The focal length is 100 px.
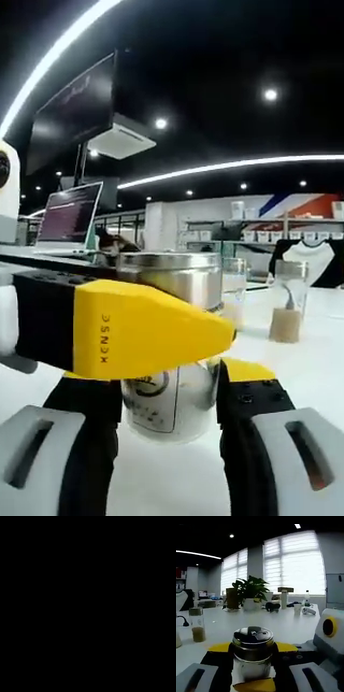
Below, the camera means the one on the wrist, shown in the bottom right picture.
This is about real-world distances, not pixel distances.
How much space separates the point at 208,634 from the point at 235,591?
769mm

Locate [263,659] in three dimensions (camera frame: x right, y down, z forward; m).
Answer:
(0.005, 0.052, 0.087)

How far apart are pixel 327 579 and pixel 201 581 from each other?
5.481 m

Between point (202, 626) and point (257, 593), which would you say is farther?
point (257, 593)

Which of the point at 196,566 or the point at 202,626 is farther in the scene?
the point at 196,566

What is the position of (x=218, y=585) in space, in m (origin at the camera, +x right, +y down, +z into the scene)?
(-2.029, -1.082, 4.260)

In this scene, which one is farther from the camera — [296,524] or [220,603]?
[220,603]

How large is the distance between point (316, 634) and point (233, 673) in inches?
7.14

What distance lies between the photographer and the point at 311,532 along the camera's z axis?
64.66 inches

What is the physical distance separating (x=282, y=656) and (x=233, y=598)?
1059mm

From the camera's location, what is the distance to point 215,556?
3297 millimetres

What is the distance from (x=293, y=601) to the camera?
2.248 meters

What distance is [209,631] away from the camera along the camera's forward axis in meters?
0.391

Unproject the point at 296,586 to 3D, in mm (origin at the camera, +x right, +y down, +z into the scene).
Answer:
(925, -519, 2202)

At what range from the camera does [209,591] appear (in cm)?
486.4

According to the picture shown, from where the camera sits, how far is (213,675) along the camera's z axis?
0.145ft

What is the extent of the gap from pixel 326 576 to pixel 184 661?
7.165ft

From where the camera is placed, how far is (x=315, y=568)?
6.037 ft

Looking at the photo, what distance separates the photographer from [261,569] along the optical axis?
2715 millimetres

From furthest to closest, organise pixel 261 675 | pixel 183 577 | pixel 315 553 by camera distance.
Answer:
pixel 183 577
pixel 315 553
pixel 261 675

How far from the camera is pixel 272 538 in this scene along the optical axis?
2.363 metres

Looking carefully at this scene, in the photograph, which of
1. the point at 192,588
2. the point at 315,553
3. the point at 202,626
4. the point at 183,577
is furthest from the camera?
the point at 192,588

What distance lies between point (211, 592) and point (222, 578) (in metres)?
1.208
